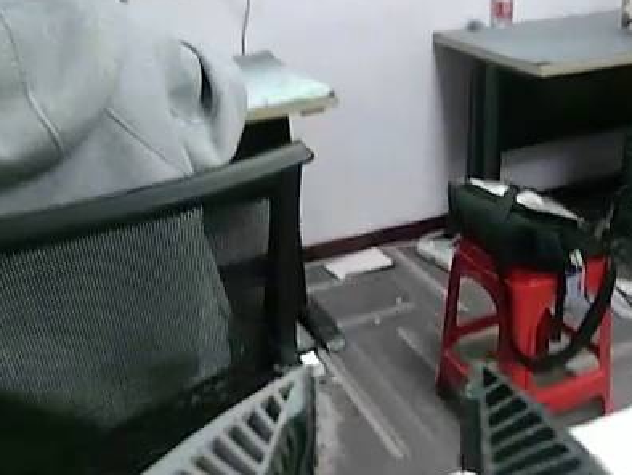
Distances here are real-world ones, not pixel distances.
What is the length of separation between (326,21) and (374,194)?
1.958 ft

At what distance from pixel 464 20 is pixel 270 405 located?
2377 mm

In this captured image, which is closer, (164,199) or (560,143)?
(164,199)

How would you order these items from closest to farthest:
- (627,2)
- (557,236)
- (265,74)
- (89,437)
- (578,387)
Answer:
(89,437), (557,236), (578,387), (265,74), (627,2)

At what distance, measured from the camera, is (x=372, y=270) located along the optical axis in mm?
2402

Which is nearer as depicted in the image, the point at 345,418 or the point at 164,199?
the point at 164,199

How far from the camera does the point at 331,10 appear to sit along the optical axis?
2152 mm

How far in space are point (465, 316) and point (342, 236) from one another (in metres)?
0.619

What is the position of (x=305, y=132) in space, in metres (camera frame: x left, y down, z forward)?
(0.032, -0.327, 2.264)

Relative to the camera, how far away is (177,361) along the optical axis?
72.2 centimetres

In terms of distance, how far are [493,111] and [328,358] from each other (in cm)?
93.0

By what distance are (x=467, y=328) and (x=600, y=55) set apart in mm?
833

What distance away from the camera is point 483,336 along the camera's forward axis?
1933mm

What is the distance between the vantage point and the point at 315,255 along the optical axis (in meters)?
2.453

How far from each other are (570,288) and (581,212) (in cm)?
123.6

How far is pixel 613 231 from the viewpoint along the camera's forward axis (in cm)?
244.8

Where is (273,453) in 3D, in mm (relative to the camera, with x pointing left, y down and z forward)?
(6, 31, 106)

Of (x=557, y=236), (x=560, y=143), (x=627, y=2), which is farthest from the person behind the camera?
(x=560, y=143)

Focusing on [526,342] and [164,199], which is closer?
[164,199]

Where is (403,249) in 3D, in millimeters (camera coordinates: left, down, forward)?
(-307, 42, 2525)

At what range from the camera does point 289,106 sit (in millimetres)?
1635

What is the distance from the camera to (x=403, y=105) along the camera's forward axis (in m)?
2.358

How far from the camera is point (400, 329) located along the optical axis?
2.071 m
